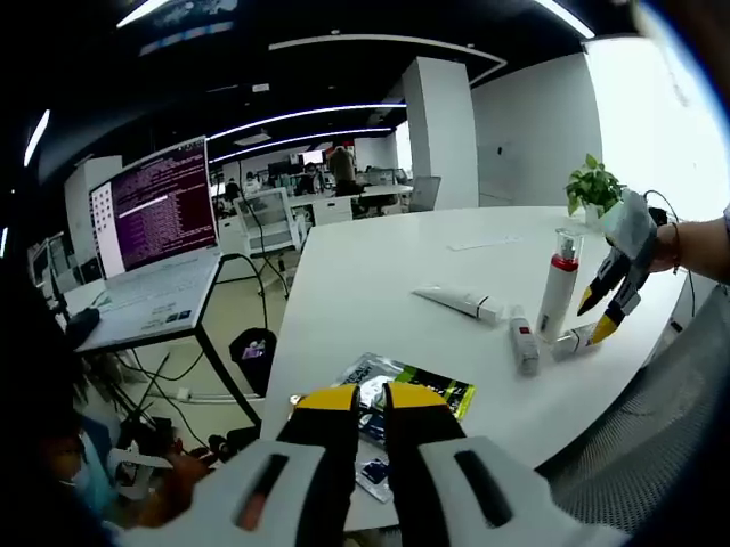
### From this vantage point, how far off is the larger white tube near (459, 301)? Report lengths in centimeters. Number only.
39.3

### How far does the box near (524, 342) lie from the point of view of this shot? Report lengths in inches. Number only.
10.3

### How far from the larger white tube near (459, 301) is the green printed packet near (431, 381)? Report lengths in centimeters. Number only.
17.0

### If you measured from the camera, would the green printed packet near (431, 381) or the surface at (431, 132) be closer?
green printed packet near (431, 381)

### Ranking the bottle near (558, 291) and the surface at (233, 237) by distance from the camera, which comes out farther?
surface at (233, 237)

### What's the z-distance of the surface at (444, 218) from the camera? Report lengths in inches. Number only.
41.6

